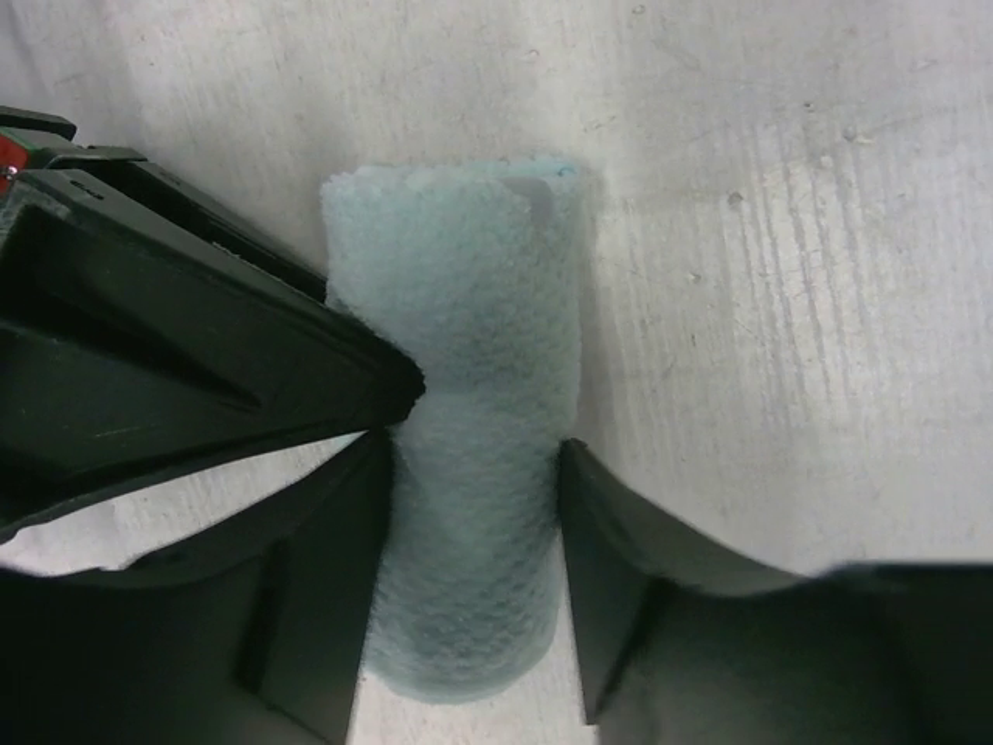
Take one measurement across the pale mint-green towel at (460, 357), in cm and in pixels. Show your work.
True span ≈ 12.8 cm
Edges: (451, 166), (476, 699)
Apparent span = √((476 - 451)² + (699 - 166)²) = 534 px
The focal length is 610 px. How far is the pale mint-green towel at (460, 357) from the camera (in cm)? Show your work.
Distance = focal length · true span / apparent span = 610 · 12.8 / 534 = 14.6 cm
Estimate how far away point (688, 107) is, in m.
0.143
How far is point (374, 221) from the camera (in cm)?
12.9
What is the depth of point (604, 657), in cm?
8.8
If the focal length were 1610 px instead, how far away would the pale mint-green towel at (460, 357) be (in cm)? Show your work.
Distance = focal length · true span / apparent span = 1610 · 12.8 / 534 = 38.6 cm
